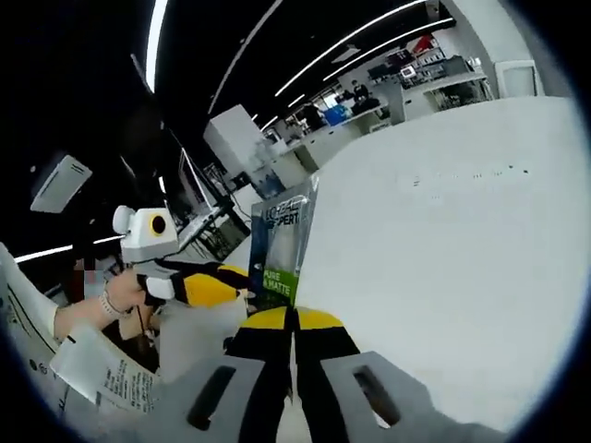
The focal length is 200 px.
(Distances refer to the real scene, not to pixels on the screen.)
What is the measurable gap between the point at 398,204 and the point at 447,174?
0.383 ft

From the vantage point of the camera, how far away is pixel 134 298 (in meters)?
0.182

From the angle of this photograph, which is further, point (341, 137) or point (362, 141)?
point (341, 137)

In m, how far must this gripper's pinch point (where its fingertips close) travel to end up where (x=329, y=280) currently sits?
0.140

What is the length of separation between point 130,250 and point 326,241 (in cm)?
30.5

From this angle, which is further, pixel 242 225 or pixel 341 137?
pixel 341 137

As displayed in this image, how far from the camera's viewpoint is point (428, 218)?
0.227 m

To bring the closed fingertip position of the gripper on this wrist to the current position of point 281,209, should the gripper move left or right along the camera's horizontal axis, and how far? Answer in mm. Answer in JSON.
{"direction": "left", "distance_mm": 20}

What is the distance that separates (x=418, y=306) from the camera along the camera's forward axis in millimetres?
147

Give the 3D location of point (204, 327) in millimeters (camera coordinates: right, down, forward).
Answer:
(-179, 212, 327)

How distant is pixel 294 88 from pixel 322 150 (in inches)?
127.46

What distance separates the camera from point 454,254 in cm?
15.9

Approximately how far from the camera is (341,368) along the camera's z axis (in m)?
0.050

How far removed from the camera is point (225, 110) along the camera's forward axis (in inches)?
164.97

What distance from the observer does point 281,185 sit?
403.2cm

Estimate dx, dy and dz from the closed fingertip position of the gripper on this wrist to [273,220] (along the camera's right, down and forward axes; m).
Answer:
(-0.026, -0.057, 0.025)

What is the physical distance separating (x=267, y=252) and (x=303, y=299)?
0.447 ft

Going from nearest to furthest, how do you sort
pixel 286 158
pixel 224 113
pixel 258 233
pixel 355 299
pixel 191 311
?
pixel 258 233 < pixel 355 299 < pixel 191 311 < pixel 286 158 < pixel 224 113

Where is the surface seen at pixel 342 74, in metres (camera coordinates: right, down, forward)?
(1.314, -3.949, 3.994)

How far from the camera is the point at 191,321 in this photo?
37.3 cm

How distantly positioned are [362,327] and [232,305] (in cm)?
26.3

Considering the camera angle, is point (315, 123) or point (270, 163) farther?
point (315, 123)

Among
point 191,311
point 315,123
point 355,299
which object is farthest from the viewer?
point 315,123

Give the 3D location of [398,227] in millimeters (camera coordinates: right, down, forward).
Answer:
(153, 7, 255)

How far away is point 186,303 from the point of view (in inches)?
5.94

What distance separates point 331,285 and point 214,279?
0.154 m

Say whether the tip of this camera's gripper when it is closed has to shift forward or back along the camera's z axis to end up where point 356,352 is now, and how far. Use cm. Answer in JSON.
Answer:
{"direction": "back", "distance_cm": 6.7}
